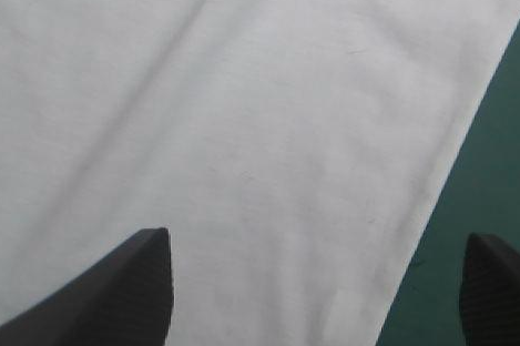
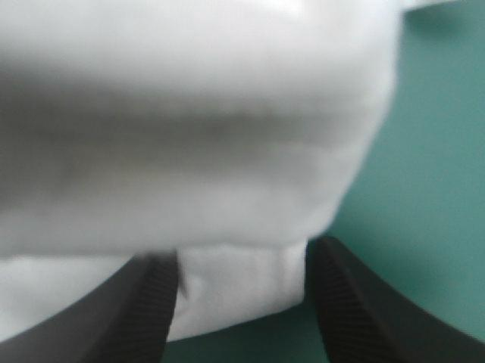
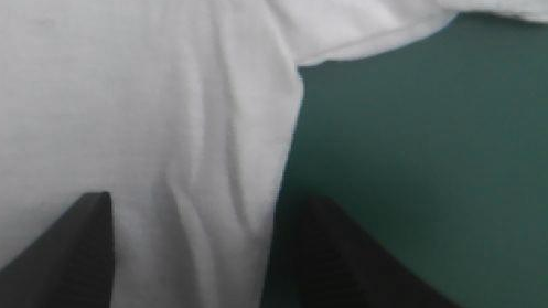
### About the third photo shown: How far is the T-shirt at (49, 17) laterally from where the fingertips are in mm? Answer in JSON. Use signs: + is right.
{"right_mm": -35}

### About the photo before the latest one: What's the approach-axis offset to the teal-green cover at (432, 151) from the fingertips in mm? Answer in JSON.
{"result_mm": 13}

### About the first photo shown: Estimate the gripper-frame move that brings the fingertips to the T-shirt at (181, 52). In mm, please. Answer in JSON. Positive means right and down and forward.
{"right_mm": -57, "down_mm": -20, "forward_mm": 124}

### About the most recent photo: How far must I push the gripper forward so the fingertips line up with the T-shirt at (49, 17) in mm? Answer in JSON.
{"result_mm": 15}

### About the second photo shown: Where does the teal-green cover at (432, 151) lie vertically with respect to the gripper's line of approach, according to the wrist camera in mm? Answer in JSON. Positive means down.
{"down_mm": -34}

